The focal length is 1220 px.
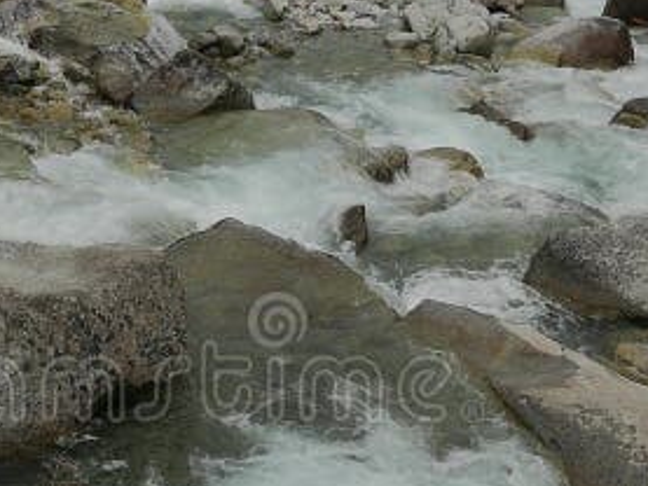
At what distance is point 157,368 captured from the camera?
38.2 feet

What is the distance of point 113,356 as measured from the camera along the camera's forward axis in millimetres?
11191

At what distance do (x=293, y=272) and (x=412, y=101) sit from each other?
9.54m

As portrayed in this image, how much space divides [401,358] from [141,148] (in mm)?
6886

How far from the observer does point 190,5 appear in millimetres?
27700

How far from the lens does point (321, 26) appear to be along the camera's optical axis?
27.0 metres

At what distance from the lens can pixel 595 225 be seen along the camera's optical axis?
55.5 ft

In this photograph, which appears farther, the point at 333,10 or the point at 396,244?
the point at 333,10

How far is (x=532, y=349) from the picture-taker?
43.5 ft

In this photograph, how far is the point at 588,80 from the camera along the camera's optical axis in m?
25.2

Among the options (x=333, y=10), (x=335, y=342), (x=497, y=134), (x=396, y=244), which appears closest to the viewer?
(x=335, y=342)

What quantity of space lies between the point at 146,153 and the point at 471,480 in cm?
852

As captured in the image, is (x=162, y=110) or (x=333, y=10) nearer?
(x=162, y=110)

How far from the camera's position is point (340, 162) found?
60.8 feet

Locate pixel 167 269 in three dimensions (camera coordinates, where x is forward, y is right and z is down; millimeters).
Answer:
(12065, -1553, 262)

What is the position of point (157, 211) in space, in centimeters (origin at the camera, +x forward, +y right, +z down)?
(1630, -222, -43)

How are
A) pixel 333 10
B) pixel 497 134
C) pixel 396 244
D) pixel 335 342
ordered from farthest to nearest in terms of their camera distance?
pixel 333 10 → pixel 497 134 → pixel 396 244 → pixel 335 342

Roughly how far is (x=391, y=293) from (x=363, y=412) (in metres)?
3.48

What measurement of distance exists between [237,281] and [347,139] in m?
6.11

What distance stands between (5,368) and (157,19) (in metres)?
12.7

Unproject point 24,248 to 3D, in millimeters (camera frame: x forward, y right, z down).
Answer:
(11939, -2972, 43)

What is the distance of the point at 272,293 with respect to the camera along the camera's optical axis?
1366 centimetres

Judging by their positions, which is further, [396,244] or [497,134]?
[497,134]
